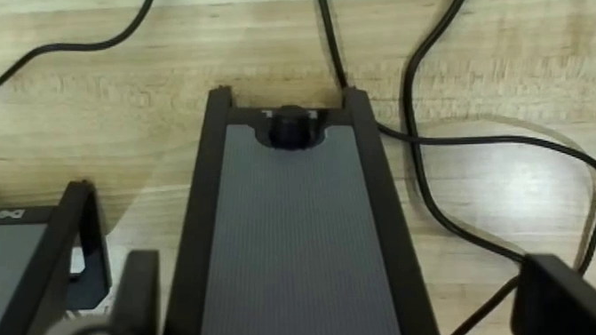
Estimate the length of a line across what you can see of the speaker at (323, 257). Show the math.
True span ≈ 6.3 cm
Edge pixels: (178, 257), (416, 258)
Span in pixels = √((416 − 178)² + (258 − 257)²) = 238 px
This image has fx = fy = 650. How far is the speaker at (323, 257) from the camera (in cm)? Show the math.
Depth = focal length × true span / span in pixels = 650 × 6.3 / 238 = 17.2 cm
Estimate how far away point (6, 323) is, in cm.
21.5
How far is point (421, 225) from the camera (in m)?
0.301
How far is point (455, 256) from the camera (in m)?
0.306
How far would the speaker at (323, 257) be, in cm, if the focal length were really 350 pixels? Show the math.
Depth = focal length × true span / span in pixels = 350 × 6.3 / 238 = 9.3 cm
